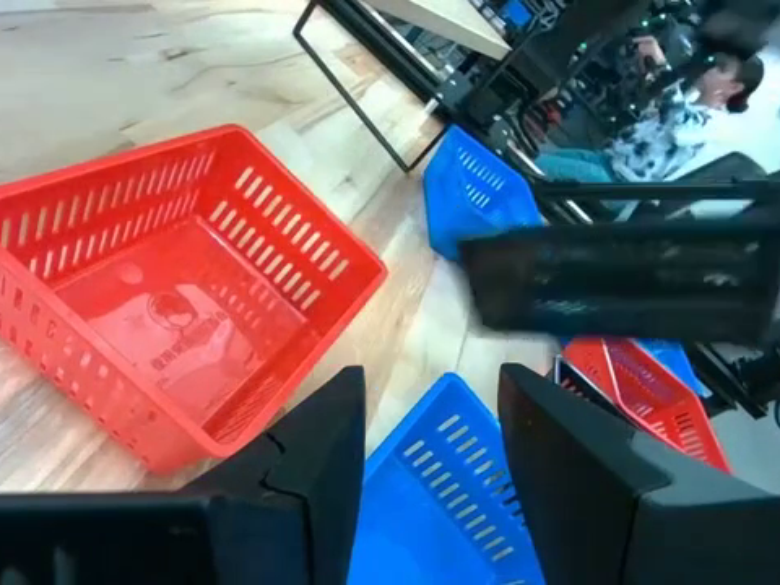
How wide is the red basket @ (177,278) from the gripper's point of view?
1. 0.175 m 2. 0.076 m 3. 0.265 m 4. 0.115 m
4
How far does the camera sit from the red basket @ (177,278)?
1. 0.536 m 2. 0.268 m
2
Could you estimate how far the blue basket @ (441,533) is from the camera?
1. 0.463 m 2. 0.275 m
2
